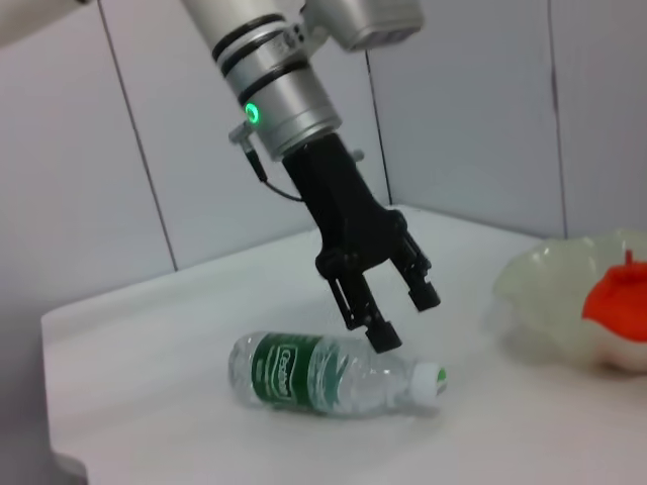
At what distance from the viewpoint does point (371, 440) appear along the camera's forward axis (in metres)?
0.454

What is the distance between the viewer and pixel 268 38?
404 mm

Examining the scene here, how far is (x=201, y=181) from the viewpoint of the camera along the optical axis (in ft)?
3.099

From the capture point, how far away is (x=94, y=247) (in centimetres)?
89.3

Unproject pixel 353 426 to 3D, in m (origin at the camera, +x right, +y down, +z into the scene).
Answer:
(0.018, 0.141, 0.474)

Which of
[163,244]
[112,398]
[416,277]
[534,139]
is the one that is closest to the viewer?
[416,277]

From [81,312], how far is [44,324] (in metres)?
0.047

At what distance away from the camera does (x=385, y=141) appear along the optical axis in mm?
1062

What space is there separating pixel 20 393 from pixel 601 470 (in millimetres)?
800

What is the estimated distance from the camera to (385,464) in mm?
426

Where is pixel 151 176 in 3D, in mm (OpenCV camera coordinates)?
(-265, -100, 909)

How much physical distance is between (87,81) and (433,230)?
1.732 ft

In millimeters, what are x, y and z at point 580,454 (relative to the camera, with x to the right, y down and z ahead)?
(162, 136, 399)

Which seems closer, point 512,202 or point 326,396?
point 326,396

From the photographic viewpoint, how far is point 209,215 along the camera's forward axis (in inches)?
37.90

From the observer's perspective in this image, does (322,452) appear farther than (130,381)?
No

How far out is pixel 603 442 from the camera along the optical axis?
0.406 metres

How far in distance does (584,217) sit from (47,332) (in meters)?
0.683

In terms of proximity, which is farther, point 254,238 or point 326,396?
point 254,238

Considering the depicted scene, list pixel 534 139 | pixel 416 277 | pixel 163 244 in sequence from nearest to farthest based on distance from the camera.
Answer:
1. pixel 416 277
2. pixel 534 139
3. pixel 163 244

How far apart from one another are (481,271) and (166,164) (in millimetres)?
487

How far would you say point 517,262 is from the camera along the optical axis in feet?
1.916

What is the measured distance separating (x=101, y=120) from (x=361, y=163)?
42.8cm
